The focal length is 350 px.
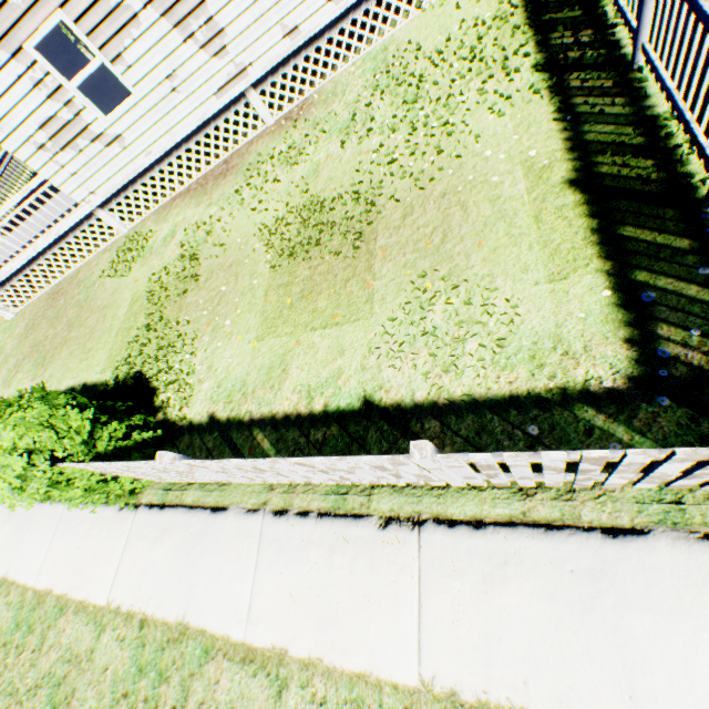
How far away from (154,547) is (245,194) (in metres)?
6.72

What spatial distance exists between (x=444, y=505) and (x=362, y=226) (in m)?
4.08

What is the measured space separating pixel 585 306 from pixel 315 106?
296 inches

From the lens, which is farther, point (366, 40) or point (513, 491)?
point (366, 40)

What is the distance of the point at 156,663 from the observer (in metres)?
3.76

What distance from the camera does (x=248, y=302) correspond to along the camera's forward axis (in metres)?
5.95

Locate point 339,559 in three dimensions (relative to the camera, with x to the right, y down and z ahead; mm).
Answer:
(-143, 1962, 3385)

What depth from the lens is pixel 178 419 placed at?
5.37 m

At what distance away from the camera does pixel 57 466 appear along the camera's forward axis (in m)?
3.90

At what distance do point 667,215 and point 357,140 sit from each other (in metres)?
5.08

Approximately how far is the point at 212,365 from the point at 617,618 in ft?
17.9

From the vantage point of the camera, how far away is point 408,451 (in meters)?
3.58

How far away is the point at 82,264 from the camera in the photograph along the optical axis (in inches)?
407

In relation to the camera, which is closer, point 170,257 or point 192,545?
point 192,545

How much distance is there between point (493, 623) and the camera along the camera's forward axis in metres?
2.68

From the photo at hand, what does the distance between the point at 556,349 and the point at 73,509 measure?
7.08 meters

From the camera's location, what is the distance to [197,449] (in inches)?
197

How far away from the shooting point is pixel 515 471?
2404 mm

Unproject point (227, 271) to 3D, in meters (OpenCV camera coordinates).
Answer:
(-2.38, -1.55, 6.65)

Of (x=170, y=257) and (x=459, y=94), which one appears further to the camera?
(x=170, y=257)

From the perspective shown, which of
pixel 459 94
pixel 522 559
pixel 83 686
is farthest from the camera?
pixel 459 94

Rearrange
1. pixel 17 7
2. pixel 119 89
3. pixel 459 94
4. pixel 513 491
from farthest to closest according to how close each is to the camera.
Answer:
1. pixel 119 89
2. pixel 17 7
3. pixel 459 94
4. pixel 513 491

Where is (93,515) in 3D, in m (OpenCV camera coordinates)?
(-3.85, 2.38, 5.23)
